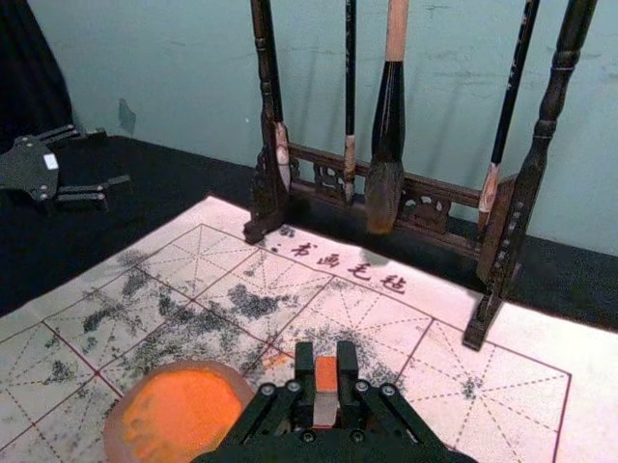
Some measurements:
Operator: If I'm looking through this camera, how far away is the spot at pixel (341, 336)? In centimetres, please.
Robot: 31.4
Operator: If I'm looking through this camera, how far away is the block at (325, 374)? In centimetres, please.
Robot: 15.5
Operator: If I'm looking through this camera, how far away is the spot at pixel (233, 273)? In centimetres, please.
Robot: 39.3
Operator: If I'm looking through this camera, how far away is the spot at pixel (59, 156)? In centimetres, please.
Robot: 71.8
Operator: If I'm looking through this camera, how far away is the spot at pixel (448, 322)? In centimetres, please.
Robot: 31.6
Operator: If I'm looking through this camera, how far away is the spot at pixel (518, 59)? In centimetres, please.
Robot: 21.8
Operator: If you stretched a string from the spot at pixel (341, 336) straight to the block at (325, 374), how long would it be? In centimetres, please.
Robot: 16.3
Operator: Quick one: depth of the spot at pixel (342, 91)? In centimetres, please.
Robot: 45.7
